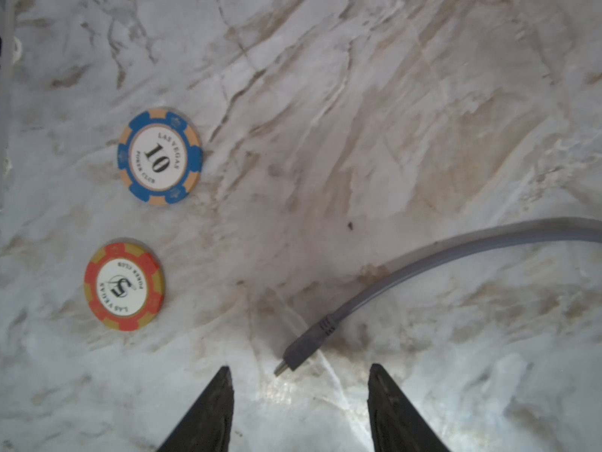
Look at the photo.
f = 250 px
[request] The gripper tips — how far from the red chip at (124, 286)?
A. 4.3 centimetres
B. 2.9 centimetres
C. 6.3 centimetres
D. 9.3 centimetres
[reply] D
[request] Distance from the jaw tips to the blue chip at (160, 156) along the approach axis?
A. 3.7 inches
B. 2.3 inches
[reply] B
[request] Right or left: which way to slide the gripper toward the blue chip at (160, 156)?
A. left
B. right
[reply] A
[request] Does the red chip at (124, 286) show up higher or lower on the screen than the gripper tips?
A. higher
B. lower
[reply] A
